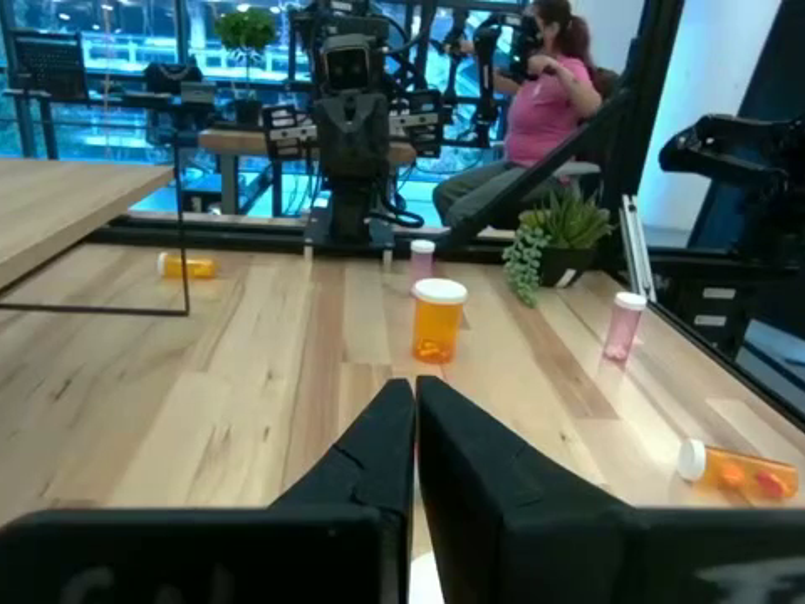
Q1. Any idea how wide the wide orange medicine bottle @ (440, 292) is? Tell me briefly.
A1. Approximately 39 millimeters.

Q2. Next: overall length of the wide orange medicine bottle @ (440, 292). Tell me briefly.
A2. Approximately 75 millimeters.

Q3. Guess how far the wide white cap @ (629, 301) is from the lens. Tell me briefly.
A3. Somewhere near 498 millimeters.

